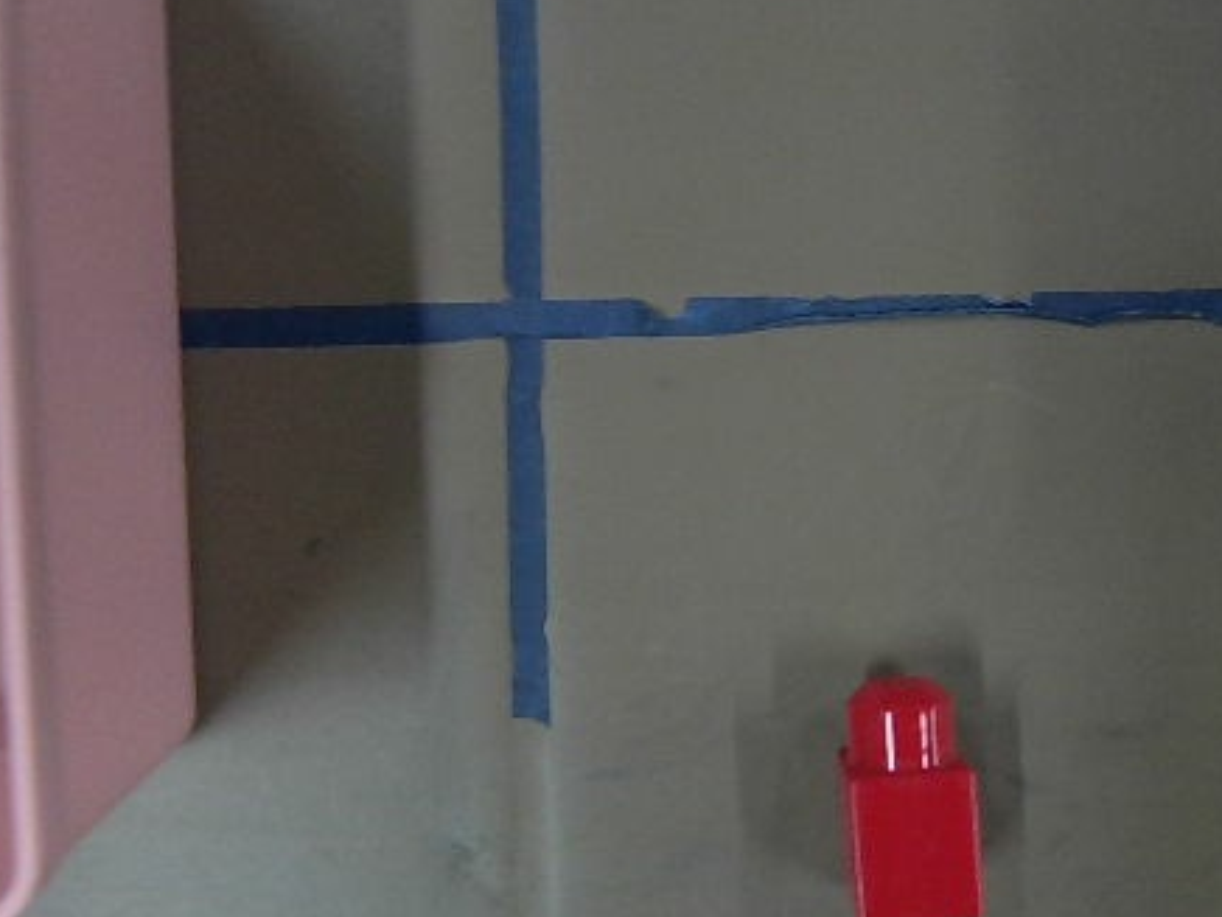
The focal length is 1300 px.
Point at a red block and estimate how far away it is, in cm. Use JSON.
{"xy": [909, 789], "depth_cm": 31.5}
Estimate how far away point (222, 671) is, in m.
0.340
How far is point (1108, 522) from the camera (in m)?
0.342
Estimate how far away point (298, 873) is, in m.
0.345
